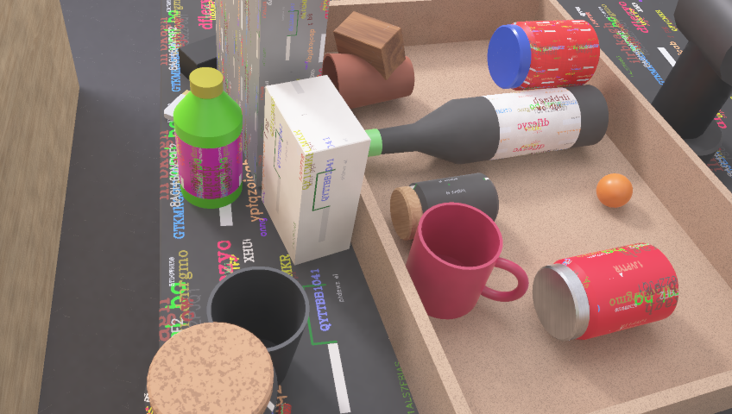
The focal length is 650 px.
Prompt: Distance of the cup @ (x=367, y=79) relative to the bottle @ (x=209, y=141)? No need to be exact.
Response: 24 cm

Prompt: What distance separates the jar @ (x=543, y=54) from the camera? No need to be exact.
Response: 75 cm

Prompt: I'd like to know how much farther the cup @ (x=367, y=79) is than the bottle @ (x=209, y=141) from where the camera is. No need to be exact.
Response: 16 cm

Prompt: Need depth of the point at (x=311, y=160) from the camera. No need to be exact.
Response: 54 cm

